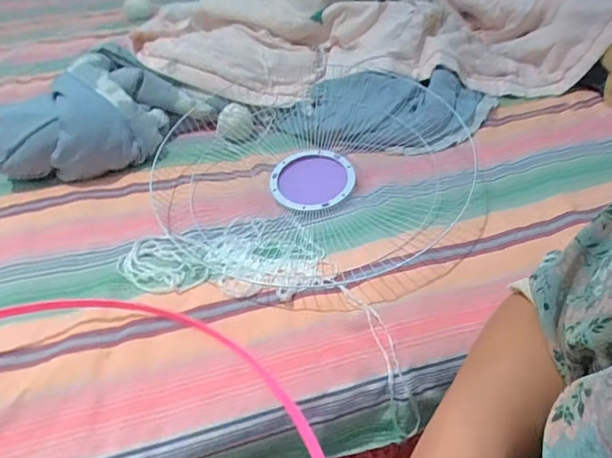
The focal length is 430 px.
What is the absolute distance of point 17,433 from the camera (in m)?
0.389

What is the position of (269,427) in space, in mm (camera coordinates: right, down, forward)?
(-35, 187, 401)

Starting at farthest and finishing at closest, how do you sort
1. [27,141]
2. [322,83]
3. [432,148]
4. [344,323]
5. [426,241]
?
[322,83]
[432,148]
[27,141]
[426,241]
[344,323]

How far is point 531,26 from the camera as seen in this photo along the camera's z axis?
0.879 m

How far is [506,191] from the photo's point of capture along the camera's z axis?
1.958 feet

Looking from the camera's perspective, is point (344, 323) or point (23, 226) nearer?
point (344, 323)

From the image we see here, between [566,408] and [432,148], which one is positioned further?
[432,148]

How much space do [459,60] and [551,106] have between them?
19.3cm

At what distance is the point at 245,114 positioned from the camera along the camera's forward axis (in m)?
0.719

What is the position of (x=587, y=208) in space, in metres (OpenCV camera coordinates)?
(0.366, -0.026, 0.553)

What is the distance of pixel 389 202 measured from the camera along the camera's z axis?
581mm

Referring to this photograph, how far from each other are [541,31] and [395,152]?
479 millimetres

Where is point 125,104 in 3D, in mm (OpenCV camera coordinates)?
(-274, -189, 644)

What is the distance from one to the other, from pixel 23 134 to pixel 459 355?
631 mm

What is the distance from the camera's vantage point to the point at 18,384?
0.412m

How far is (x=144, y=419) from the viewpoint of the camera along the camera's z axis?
1.310 feet

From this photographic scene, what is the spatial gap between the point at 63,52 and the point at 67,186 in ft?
2.778

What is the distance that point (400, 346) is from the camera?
43.8 cm

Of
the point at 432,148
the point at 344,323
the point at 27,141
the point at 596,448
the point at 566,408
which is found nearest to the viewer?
the point at 596,448

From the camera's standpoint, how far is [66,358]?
0.427 meters

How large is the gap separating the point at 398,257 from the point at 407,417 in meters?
0.173

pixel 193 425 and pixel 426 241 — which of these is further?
pixel 426 241

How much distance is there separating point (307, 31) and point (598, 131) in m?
0.569
